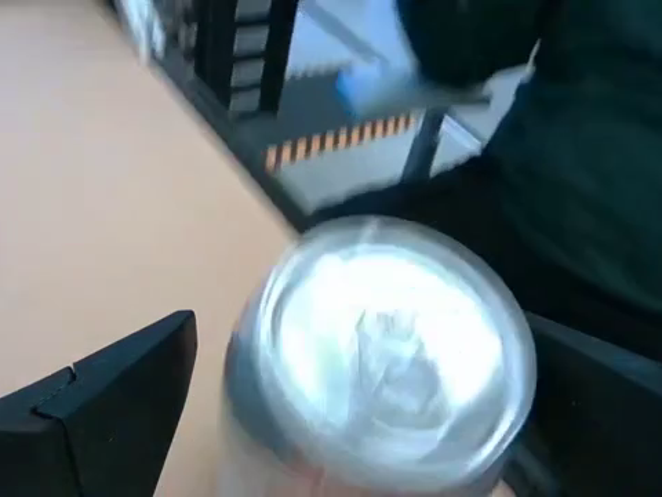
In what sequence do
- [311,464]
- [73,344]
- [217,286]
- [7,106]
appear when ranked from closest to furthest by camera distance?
[311,464], [73,344], [217,286], [7,106]

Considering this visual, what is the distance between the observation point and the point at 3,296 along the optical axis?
18.2 cm

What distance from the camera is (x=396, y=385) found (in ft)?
0.251

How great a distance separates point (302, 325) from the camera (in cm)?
8.0

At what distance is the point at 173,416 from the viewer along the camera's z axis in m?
0.090

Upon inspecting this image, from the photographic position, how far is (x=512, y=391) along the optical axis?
0.260 ft

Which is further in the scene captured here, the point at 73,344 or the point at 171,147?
the point at 171,147

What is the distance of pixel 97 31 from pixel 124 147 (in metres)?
0.132

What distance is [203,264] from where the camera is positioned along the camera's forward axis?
22.2 cm

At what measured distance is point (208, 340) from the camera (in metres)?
0.198

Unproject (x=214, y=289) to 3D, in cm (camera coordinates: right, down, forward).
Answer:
(-5.7, 2.0, 21.5)

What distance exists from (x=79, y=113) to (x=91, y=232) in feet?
0.313

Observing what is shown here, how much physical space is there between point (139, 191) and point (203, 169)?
41mm

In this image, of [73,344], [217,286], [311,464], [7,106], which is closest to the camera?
[311,464]

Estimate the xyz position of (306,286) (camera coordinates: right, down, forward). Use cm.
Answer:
(-0.5, 0.7, 8.4)

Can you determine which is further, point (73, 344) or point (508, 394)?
point (73, 344)

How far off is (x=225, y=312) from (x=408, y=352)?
14.4 centimetres

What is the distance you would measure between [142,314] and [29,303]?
4.7 cm

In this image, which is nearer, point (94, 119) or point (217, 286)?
point (217, 286)

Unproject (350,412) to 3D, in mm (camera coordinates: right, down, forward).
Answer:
(3, 27, 73)

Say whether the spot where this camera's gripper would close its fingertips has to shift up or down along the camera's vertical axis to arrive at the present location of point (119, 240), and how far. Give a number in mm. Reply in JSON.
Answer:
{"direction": "up", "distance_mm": 24}

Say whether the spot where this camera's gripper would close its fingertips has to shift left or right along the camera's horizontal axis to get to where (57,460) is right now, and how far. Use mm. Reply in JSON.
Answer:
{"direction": "left", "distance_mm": 40}

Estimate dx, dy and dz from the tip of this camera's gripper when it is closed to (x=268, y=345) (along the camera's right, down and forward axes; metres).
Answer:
(-0.015, -0.003, -0.032)

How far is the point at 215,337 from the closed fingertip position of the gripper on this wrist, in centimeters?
10.9

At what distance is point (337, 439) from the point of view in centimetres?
7.0

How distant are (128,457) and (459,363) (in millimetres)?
60

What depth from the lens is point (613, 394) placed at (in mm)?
75
